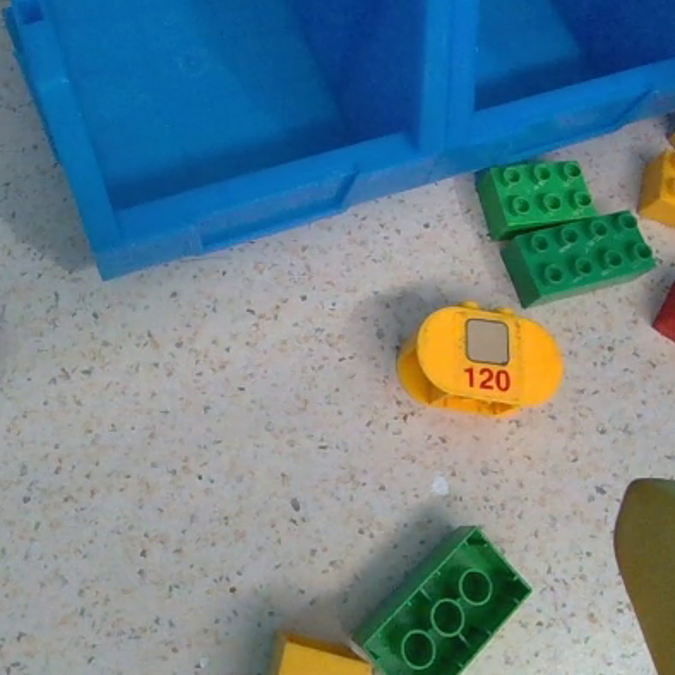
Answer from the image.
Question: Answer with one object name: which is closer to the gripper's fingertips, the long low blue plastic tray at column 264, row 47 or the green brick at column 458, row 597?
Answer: The green brick.

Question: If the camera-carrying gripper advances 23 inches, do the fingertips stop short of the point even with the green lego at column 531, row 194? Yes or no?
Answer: No.

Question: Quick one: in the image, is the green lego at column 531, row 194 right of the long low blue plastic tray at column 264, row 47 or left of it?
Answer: Right.

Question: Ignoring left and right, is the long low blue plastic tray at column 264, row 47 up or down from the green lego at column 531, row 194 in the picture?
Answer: Up.

